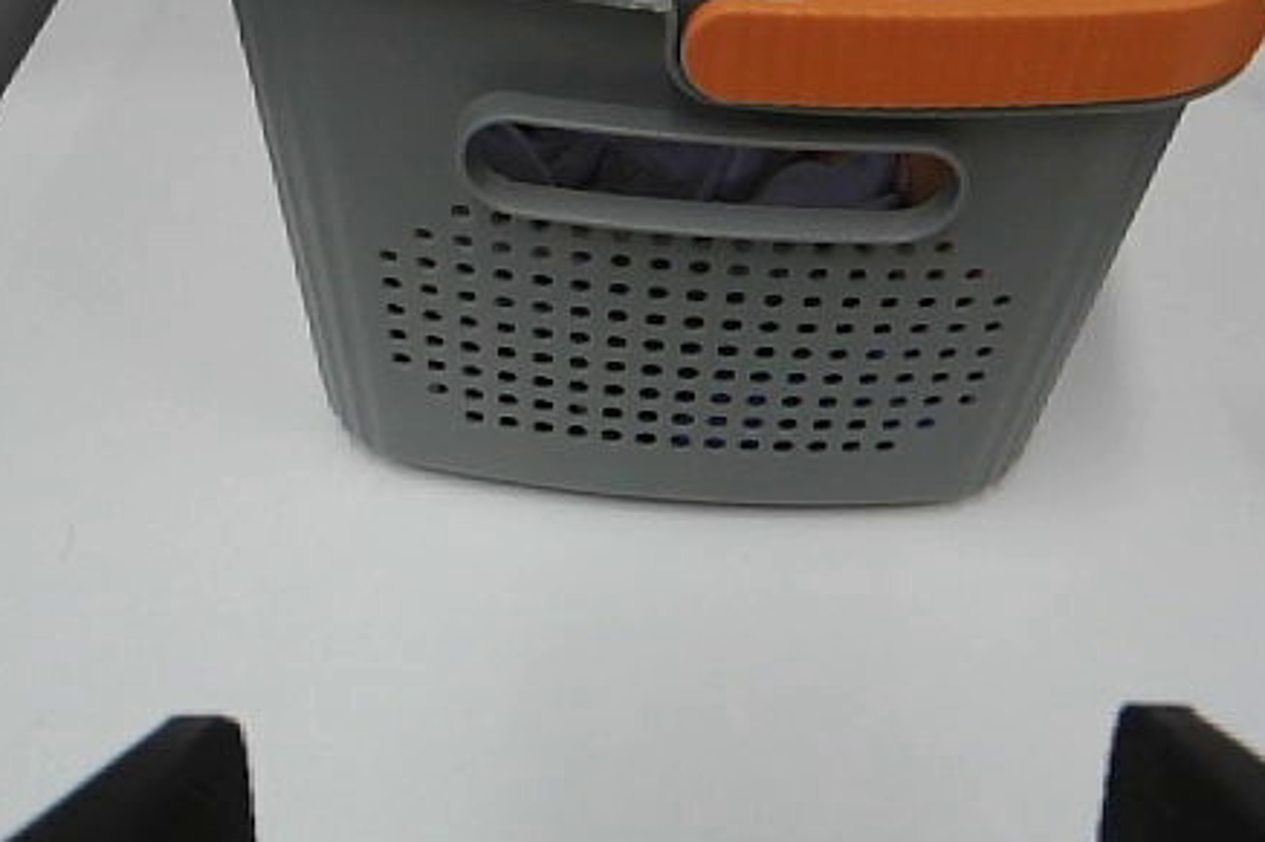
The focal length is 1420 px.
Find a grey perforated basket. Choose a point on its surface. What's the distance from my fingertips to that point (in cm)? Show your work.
Where the fingertips would meet: pixel (673, 813), depth ≈ 12.1 cm
Grey perforated basket: pixel (516, 334), depth ≈ 39.3 cm
Ahead = object depth - fingertip depth = 39.3 - 12.1 = 27.2 cm
Right of the fingertips ≈ -4.3 cm
Down from the fingertips ≈ -6.0 cm
Total distance = √(ahead² + right² + down²) = √(27.2² + (-4.3)² + (-6.0)²) = 28.2 cm
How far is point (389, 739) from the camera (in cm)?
39.7
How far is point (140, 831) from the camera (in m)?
0.096
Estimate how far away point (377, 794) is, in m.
0.386
